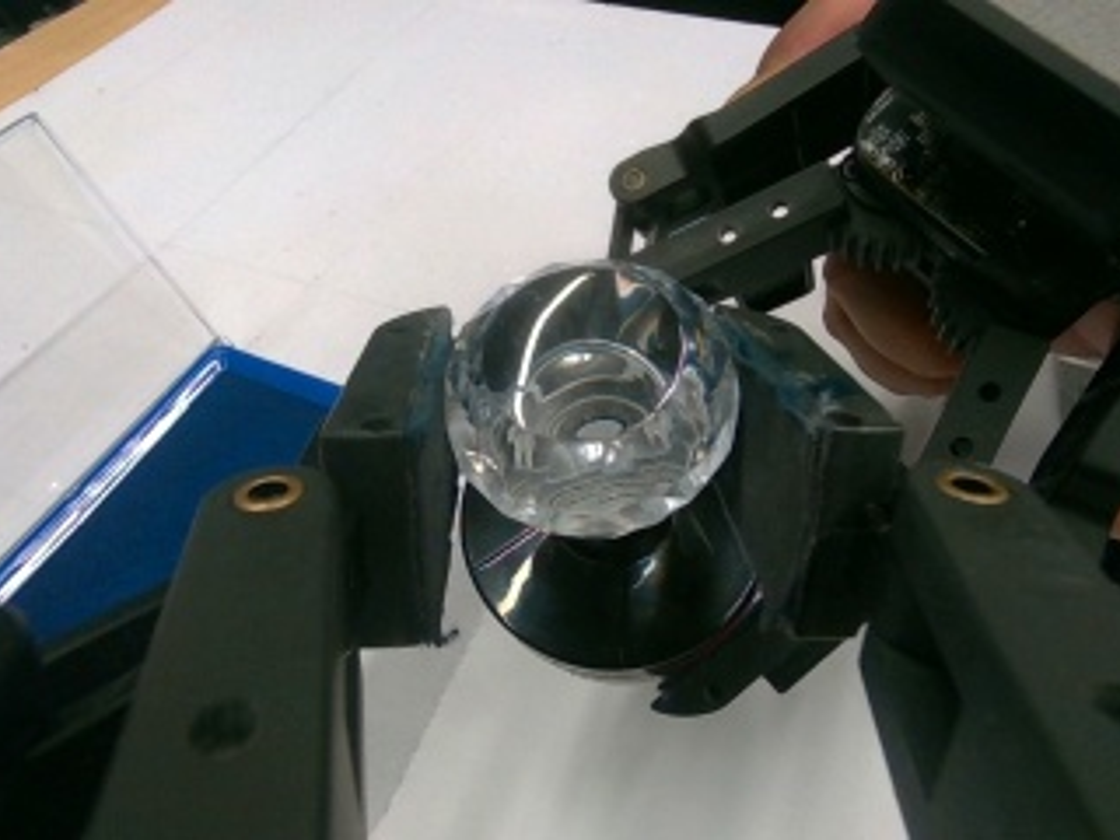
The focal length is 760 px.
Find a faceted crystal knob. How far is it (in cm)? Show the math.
Pixel: (596, 411)
Opposite edges: (449, 400), (740, 400)
Size in the image = 740 − 449 = 291 px
Actual size ≈ 3.6 cm
Depth = focal length × actual size / size in the image = 760 × 3.6 / 291 = 9.4 cm
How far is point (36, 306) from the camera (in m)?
0.224
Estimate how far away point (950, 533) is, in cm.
6.9
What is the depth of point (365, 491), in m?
0.080
